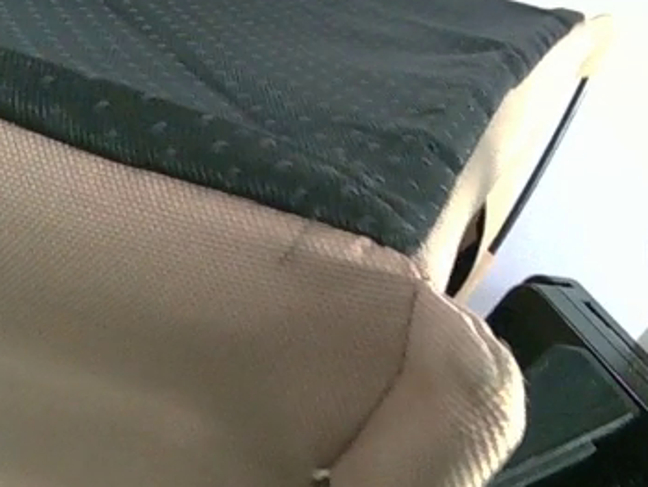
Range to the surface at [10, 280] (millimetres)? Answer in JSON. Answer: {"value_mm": 105}
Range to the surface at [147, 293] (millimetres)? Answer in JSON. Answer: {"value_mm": 97}
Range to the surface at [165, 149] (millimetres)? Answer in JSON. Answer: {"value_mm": 100}
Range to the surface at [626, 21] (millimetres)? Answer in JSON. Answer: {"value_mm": 673}
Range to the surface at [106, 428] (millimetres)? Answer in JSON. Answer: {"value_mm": 113}
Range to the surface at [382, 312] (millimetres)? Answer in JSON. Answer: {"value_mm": 89}
